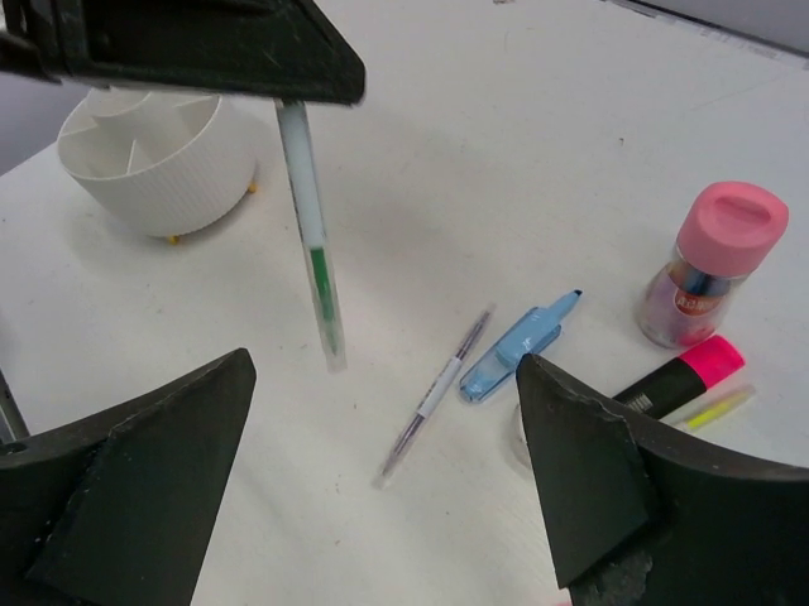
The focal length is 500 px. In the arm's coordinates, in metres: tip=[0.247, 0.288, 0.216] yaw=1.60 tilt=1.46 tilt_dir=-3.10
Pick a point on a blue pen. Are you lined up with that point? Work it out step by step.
Blue pen: at (537, 328)
Spot straight below the gripper: (446, 503)
Offset right in the picture: about 0.071 m
Offset up in the picture: about 0.111 m
Picture right, in the arm's axes = (cos(yaw), sin(yaw)) = (cos(1.60), sin(1.60)) = (-0.029, 1.000)
Picture up, in the arm's axes = (-sin(yaw), cos(yaw)) = (-1.000, -0.029)
Move = offset right * picture right + offset up * picture up = 0.071 * (-0.029, 1.000) + 0.111 * (-1.000, -0.029) = (-0.113, 0.068) m
Goal = tip + move = (0.247, 0.288) + (-0.113, 0.068) = (0.134, 0.356) m
Distance to move = sqrt((-0.113)^2 + 0.068^2) = 0.132 m
Lined up (within 0.02 m)? 0.132 >= 0.02, so no
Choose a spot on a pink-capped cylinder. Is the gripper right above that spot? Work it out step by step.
Pink-capped cylinder: at (735, 224)
Spot straight below the gripper: (446, 503)
Offset right in the picture: about 0.157 m
Offset up in the picture: about 0.096 m
Picture right, in the arm's axes = (cos(yaw), sin(yaw)) = (cos(1.60), sin(1.60)) = (-0.029, 1.000)
Picture up, in the arm's axes = (-sin(yaw), cos(yaw)) = (-1.000, -0.029)
Move = offset right * picture right + offset up * picture up = 0.157 * (-0.029, 1.000) + 0.096 * (-1.000, -0.029) = (-0.101, 0.154) m
Goal = tip + move = (0.247, 0.288) + (-0.101, 0.154) = (0.146, 0.442) m
Distance to move = sqrt((-0.101)^2 + 0.154^2) = 0.184 m
Lined up (within 0.02 m)? 0.184 >= 0.02, so no
